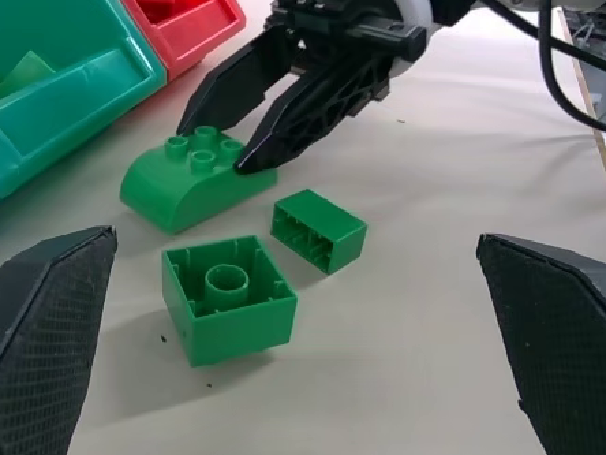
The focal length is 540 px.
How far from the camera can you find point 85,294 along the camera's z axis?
0.083 metres

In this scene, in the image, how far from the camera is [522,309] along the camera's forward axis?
90 millimetres

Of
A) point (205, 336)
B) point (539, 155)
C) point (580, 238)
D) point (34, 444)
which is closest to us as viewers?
point (34, 444)

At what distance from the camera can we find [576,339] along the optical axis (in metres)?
0.075

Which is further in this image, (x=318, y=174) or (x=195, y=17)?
(x=195, y=17)

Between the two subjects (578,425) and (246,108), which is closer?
(578,425)

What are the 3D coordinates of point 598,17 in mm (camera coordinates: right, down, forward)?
(151, -108, 282)

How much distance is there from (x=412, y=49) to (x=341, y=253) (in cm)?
8.5

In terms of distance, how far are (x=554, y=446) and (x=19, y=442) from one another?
0.239 ft

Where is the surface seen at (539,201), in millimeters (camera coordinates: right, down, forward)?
(114, -13, 267)

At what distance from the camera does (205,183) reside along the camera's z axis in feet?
0.681

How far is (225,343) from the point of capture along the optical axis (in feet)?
0.503

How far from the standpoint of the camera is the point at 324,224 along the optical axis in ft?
0.664

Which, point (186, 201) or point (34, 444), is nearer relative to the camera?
point (34, 444)

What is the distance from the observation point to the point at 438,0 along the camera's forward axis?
25.2 centimetres

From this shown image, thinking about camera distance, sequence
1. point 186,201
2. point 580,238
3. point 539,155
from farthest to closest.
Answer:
1. point 539,155
2. point 580,238
3. point 186,201

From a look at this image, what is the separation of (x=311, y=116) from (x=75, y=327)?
0.163 m

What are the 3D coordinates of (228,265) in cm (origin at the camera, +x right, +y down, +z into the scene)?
(-2.3, 1.1, 16.2)

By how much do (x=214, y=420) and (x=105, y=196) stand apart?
11.8cm

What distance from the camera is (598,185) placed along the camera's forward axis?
0.289 m

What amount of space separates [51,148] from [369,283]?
0.128m

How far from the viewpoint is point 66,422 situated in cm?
7.4

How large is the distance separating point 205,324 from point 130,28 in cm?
18.0
